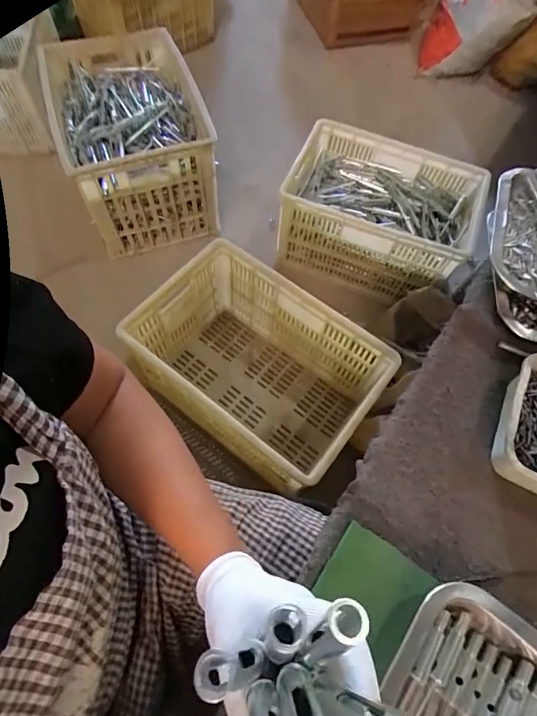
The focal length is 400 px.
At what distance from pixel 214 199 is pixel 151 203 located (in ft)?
0.534

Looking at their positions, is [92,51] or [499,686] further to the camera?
[92,51]

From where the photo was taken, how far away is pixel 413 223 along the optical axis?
41.43 inches

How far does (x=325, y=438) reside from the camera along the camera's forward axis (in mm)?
948

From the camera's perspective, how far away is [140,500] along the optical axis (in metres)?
0.356

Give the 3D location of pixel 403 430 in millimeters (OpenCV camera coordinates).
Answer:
(129, 70, 383)

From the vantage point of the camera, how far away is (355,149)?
1097mm

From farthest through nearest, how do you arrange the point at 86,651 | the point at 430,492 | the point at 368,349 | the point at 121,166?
the point at 121,166, the point at 368,349, the point at 430,492, the point at 86,651

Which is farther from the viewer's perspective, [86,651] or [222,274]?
[222,274]

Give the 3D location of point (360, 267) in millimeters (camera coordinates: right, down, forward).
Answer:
(243, -240, 1061)

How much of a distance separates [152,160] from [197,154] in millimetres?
109

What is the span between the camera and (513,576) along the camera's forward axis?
1.114 feet

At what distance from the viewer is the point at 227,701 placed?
239mm

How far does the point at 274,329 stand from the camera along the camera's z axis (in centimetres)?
101.9

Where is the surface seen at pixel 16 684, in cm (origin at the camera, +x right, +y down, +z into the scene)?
(-12.4, 16.1, 19.7)

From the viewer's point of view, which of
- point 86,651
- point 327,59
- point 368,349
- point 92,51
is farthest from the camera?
point 327,59

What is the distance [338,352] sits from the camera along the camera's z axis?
0.889m

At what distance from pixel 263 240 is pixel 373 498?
39.71 inches

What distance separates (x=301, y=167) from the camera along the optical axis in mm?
1135

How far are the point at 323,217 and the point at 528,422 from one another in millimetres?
711

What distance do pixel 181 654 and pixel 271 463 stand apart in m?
0.382

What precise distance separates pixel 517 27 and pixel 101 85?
141.5 centimetres

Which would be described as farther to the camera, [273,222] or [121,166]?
[273,222]
